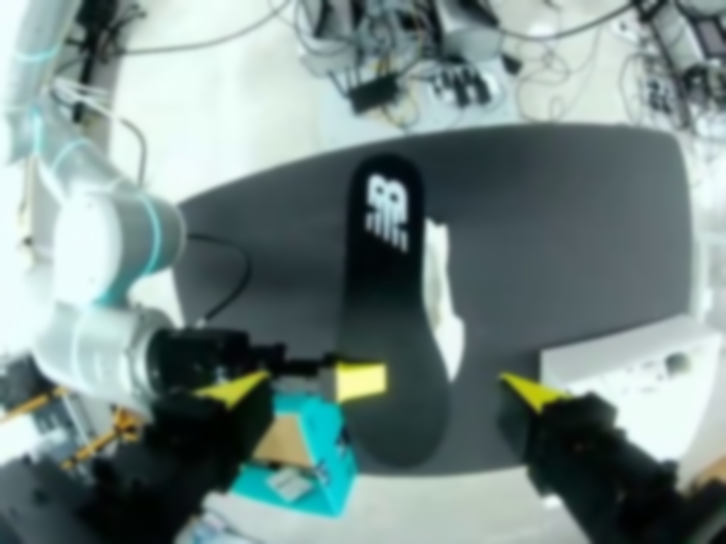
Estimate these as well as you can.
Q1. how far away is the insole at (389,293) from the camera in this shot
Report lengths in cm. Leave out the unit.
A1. 22.4

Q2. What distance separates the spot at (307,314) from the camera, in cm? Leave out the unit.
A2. 58.8

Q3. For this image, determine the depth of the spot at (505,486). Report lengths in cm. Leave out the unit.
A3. 136.8

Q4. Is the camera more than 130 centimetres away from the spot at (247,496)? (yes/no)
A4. No.

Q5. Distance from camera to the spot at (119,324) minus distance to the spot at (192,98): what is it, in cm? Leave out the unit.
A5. -125.6

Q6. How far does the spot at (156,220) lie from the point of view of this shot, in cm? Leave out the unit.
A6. 28.8

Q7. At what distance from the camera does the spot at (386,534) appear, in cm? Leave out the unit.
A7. 164.1

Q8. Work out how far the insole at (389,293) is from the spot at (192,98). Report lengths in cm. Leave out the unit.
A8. 193.9

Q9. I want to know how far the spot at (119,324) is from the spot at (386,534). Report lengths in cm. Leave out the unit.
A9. 238.9

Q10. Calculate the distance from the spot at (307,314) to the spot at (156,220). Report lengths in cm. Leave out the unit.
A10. 35.4

